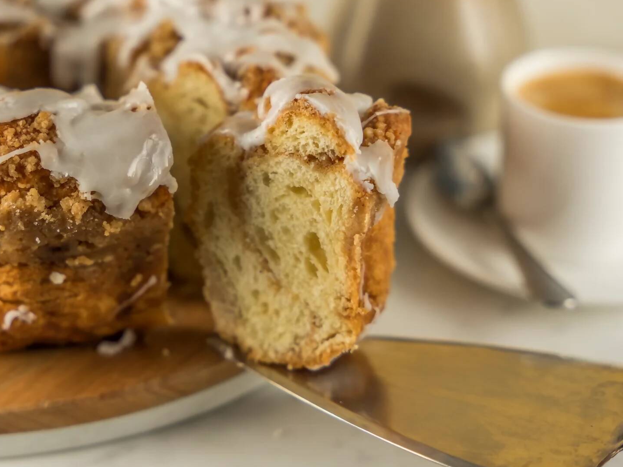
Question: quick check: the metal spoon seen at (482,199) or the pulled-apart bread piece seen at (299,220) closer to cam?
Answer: the pulled-apart bread piece

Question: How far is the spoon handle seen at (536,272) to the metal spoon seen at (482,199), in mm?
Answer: about 61 millimetres

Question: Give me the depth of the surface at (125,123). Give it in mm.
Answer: about 487 millimetres

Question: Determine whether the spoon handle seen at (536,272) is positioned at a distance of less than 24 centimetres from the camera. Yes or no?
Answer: no

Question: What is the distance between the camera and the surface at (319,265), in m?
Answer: about 0.493 metres

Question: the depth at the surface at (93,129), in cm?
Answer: about 48.6 centimetres

